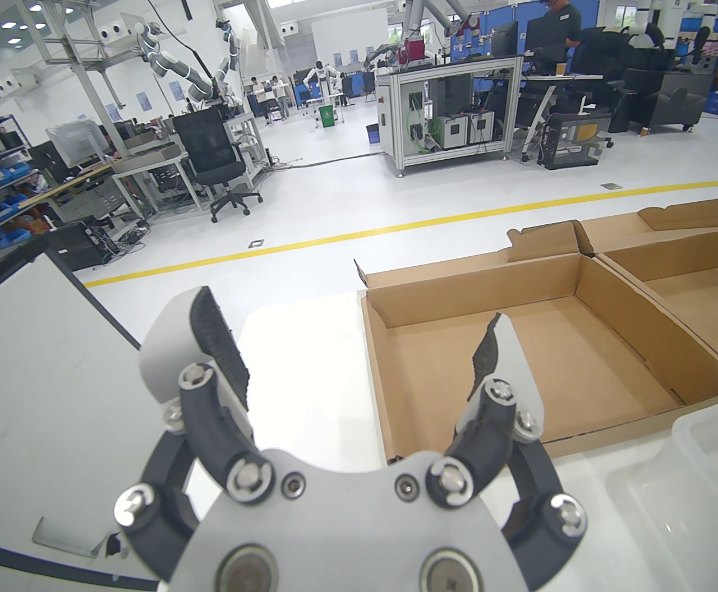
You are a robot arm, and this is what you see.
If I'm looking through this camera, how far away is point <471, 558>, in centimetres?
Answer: around 4.7 cm
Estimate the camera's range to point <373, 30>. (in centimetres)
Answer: around 493.9 cm
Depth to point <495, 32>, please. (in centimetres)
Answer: around 251.0 cm
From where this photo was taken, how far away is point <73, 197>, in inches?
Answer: around 106.8 in
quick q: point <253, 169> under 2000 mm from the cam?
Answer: nope
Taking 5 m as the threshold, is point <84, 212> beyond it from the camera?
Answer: nope
